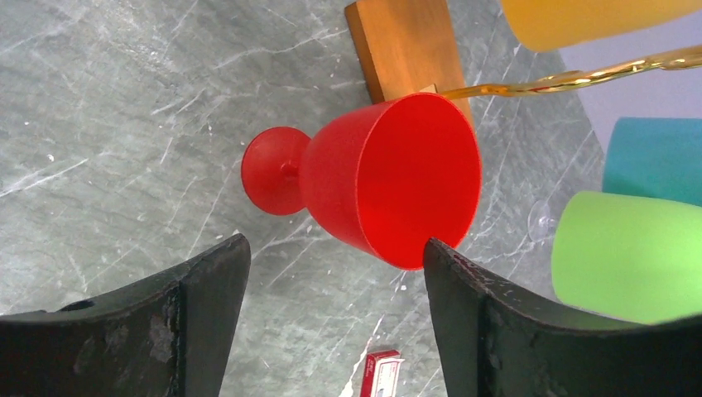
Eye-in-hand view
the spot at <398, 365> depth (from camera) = 38.7cm.
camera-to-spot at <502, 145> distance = 49.0cm.
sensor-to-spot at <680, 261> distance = 18.2cm.
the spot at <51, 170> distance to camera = 21.5cm.
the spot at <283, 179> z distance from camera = 30.0cm.
